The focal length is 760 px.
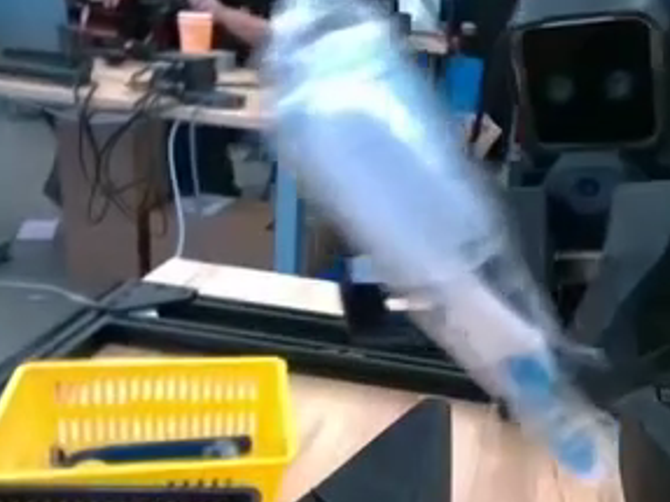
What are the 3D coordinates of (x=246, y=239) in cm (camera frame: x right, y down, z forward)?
(-26.1, -3.2, 244.2)

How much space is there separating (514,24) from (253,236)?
2.228 metres

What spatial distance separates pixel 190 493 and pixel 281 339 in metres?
0.247

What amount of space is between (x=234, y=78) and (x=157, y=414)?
179.0 centimetres

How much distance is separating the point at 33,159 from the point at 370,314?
3964 mm

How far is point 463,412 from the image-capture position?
1.774 ft

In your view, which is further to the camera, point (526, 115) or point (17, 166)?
point (17, 166)

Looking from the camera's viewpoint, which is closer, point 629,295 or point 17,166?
point 629,295

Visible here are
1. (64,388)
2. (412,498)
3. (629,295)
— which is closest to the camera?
(412,498)

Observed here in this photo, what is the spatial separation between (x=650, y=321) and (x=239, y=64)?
2.229 m

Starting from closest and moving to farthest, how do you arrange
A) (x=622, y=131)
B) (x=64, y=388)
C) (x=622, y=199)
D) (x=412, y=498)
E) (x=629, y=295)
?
(x=412, y=498)
(x=629, y=295)
(x=622, y=199)
(x=622, y=131)
(x=64, y=388)

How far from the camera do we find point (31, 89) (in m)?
1.964

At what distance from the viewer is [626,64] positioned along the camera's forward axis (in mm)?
220

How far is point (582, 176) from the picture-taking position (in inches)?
9.06

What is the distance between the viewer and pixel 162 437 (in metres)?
0.488

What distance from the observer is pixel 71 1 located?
7.626 ft

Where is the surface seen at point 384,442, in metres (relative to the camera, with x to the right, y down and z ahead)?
(0.006, 0.023, 0.090)

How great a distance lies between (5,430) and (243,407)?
0.133 metres

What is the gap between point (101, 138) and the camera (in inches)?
87.71

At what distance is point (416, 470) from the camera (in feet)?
0.264

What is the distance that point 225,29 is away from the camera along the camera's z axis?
2304 millimetres

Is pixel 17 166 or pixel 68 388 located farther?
pixel 17 166

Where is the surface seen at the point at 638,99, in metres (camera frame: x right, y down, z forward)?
(0.093, -0.047, 0.224)
